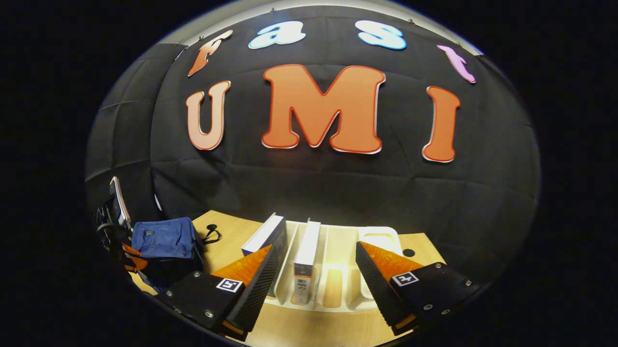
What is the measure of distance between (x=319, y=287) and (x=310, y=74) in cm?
69.9

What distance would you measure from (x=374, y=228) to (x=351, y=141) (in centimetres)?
27.8

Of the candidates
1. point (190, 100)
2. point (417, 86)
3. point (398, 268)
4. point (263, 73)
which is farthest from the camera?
point (190, 100)

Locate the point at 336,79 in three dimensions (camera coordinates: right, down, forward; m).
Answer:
(0.074, -0.318, 0.360)

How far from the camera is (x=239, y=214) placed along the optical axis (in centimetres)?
69.3

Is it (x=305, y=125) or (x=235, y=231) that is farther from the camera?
(x=235, y=231)

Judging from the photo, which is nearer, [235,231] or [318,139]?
[318,139]

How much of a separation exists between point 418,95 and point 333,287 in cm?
69.9

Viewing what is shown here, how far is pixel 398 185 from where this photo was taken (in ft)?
1.486

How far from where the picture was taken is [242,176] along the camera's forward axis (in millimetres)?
560

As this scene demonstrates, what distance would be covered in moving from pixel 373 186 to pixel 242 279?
1.545 ft

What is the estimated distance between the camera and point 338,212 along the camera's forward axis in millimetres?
548

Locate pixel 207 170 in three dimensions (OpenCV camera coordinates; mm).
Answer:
(-471, -37, 601)

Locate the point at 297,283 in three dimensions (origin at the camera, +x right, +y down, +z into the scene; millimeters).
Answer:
(-22, 199, 201)

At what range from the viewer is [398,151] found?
1.339 ft

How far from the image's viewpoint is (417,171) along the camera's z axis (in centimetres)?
41.9

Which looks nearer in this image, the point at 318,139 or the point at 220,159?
the point at 318,139

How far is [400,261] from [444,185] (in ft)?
1.746

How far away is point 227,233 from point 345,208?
1.689 feet

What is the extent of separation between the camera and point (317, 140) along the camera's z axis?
43.9 cm

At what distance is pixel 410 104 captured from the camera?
348 millimetres

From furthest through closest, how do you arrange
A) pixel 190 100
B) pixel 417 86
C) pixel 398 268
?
pixel 190 100, pixel 417 86, pixel 398 268

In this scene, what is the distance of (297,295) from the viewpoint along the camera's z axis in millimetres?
221
